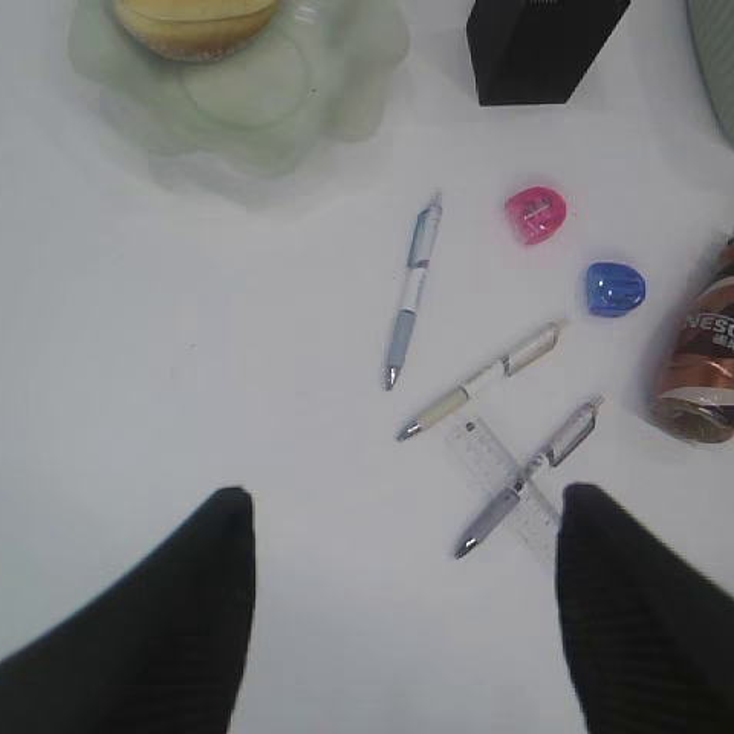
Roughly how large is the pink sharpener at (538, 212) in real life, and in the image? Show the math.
Actual size: about 4.0 cm
Edge pixels: (514, 227), (562, 198)
Size in pixels = sqrt((562 - 514)^2 + (227 - 198)^2) = 56 px
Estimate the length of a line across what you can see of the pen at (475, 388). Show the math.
Actual size: about 13.6 cm
Edge pixels: (400, 440), (560, 330)
Size in pixels = sqrt((560 - 400)^2 + (440 - 330)^2) = 194 px
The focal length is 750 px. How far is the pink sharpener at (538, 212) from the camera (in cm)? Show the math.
Distance from the camera = focal length * actual size / size in pixels = 750 * 4.0 / 56 = 53.6 cm
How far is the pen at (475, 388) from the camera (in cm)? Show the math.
Distance from the camera = focal length * actual size / size in pixels = 750 * 13.6 / 194 = 52.6 cm
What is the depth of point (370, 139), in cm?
54.6
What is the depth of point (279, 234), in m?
0.515
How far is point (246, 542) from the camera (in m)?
0.113
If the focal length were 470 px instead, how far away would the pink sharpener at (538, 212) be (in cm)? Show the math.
Distance from the camera = focal length * actual size / size in pixels = 470 * 4.0 / 56 = 33.6 cm
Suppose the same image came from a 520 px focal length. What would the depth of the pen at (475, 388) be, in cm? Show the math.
Distance from the camera = focal length * actual size / size in pixels = 520 * 13.6 / 194 = 36.5 cm
